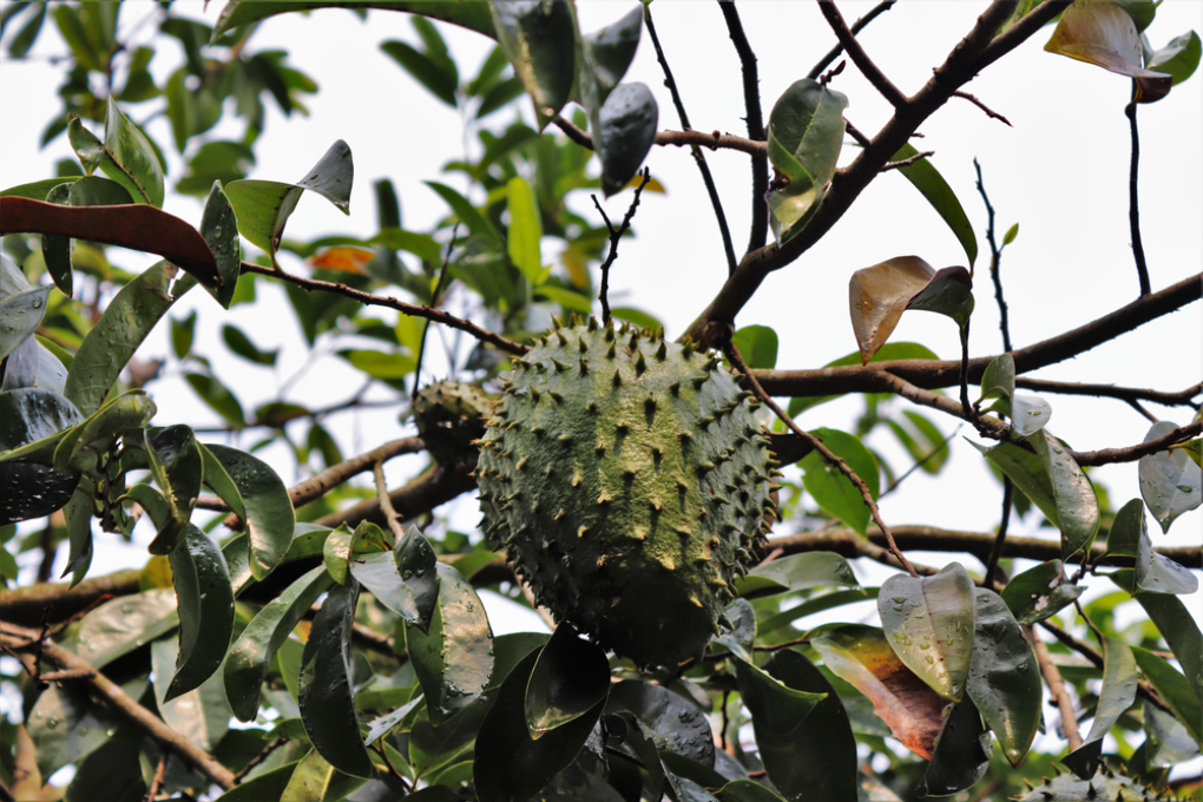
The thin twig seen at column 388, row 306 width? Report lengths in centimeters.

0.6

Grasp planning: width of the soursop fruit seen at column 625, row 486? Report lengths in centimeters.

15.1

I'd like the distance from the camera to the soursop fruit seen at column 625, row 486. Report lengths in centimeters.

54.3

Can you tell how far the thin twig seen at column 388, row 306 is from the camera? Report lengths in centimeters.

66.1

